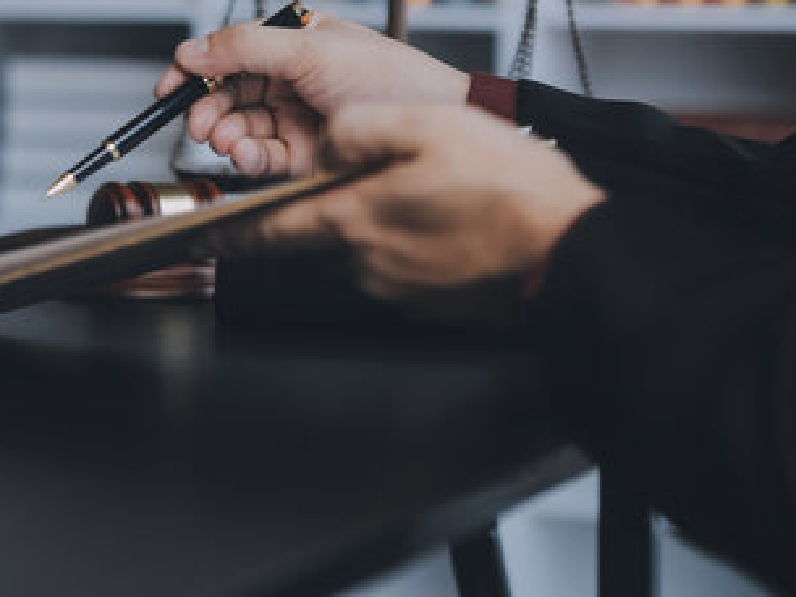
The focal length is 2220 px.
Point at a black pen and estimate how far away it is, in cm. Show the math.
Position in the image: (163, 111)
Edges: (45, 195), (307, 9)
Apparent size = sqrt((307 - 45)^2 + (195 - 9)^2) = 321 px
Actual size: about 15.3 cm
Distance = focal length * actual size / apparent size = 2220 * 15.3 / 321 = 105.8 cm
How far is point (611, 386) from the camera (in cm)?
74.3
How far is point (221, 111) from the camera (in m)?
1.085
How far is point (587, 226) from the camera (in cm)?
76.5
